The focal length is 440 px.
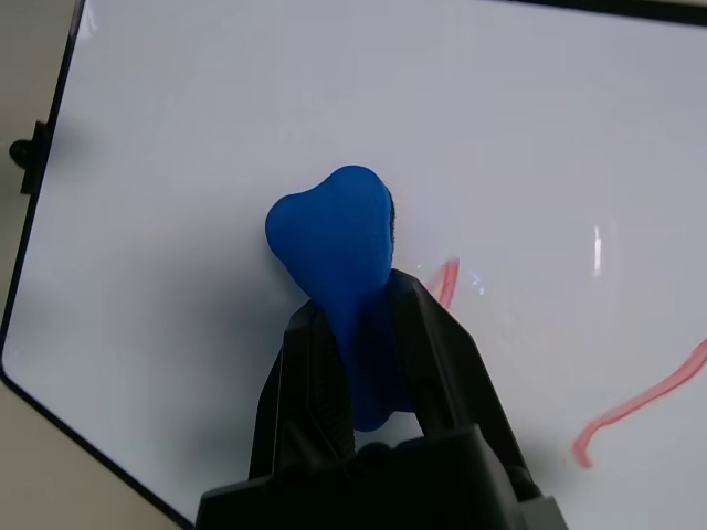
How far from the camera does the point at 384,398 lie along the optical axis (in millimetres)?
127

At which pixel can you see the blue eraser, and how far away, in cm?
(334, 242), 12.3 cm

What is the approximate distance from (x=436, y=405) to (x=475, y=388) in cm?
1.0

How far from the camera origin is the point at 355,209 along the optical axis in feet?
0.41

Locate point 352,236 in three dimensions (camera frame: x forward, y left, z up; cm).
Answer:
(12.3, -0.2, 0.8)

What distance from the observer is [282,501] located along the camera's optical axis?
6.8 centimetres

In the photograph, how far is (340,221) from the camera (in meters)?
0.12

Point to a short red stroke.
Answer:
(444, 279)

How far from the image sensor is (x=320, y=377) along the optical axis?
0.328 ft

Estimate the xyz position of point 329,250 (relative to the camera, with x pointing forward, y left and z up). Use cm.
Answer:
(12.3, 0.5, 0.4)

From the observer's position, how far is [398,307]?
105 millimetres

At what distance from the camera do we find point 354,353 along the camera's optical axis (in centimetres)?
12.3

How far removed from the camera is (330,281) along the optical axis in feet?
0.40

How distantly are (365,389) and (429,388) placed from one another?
0.04 metres

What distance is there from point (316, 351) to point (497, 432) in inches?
1.77
